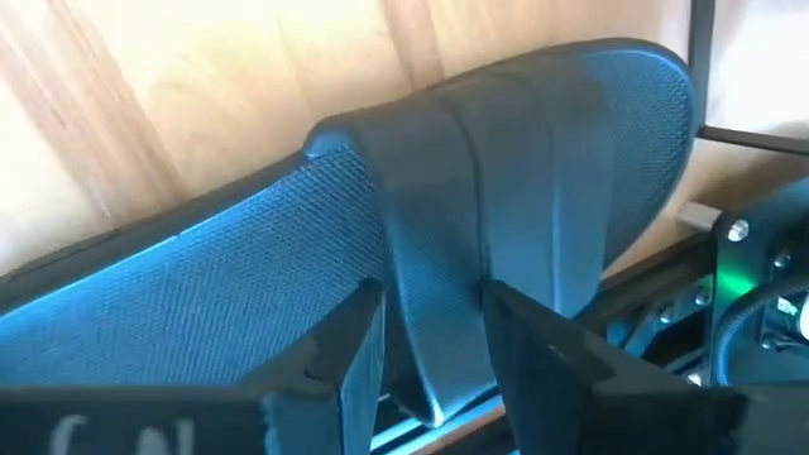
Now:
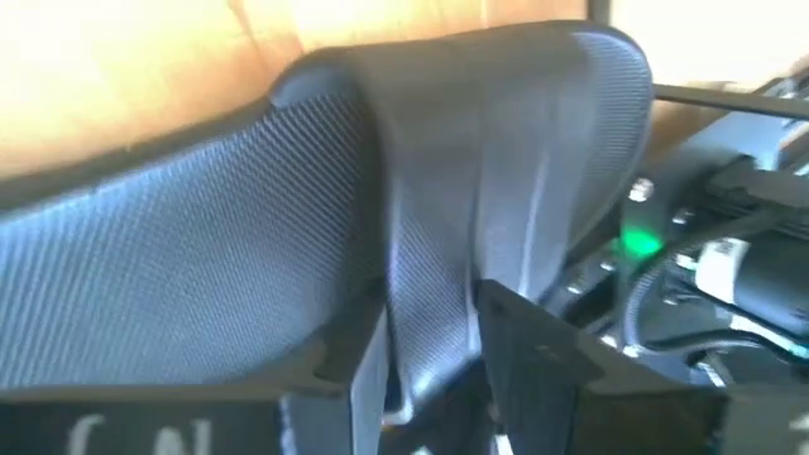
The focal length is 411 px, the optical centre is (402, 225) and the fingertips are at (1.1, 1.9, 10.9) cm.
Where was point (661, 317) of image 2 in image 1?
[757, 362]
